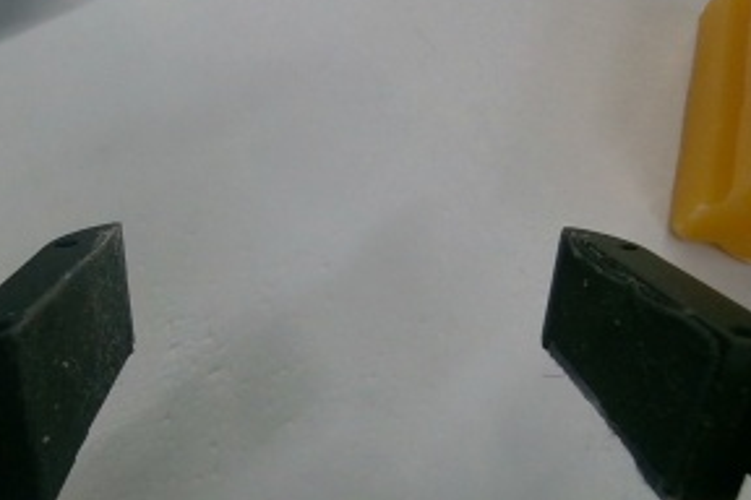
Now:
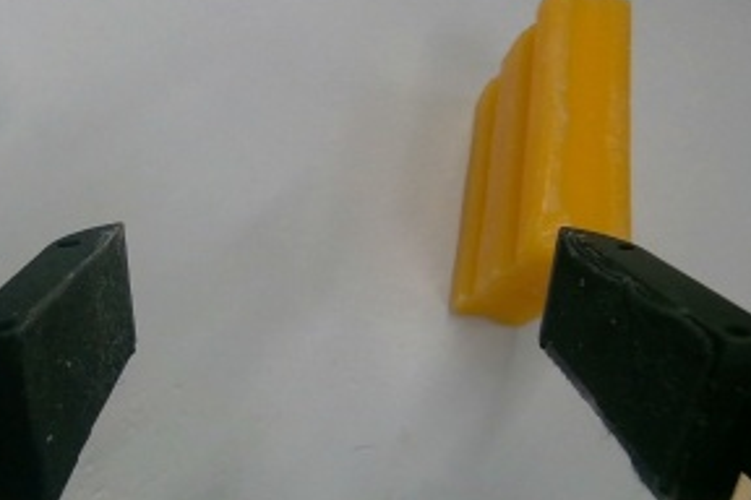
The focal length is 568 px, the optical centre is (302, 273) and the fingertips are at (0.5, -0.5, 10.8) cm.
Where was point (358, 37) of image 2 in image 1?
out of view
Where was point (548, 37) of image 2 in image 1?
out of view
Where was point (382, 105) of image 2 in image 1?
[585, 2]
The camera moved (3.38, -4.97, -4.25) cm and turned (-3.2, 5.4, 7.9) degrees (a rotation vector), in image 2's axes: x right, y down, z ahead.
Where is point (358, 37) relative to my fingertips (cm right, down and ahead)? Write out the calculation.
In image 1: out of view, so can't triangulate
Estimated depth ≈ 26.4 cm
Right of the camera = (x − centre x) × depth ÷ focal length = (358 − 302) × 26.4 ÷ 568 = 2.6 cm
Down from the camera = (y − centre y) × depth ÷ focal length = (37 − 273) × 26.4 ÷ 568 = -11.0 cm
Offset = (right, down, depth) − fingertips = (2.6, -11.0, 26.4) − (0.5, -0.5, 10.8) = (2.1, -10.5, 15.6) cm
Between the fingers? no
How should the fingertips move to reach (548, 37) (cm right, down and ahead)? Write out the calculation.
In image 1: out of view, so can't triangulate
Estimated depth ≈ 18.8 cm
Right of the camera = (x − centre x) × depth ÷ focal length = (548 − 302) × 18.8 ÷ 568 = 8.1 cm
Down from the camera = (y − centre y) × depth ÷ focal length = (37 − 273) × 18.8 ÷ 568 = -7.8 cm
Offset = (right, down, depth) − fingertips = (8.1, -7.8, 18.8) − (0.5, -0.5, 10.8) = (7.6, -7.3, 8.0) cm
Between the fingers? no
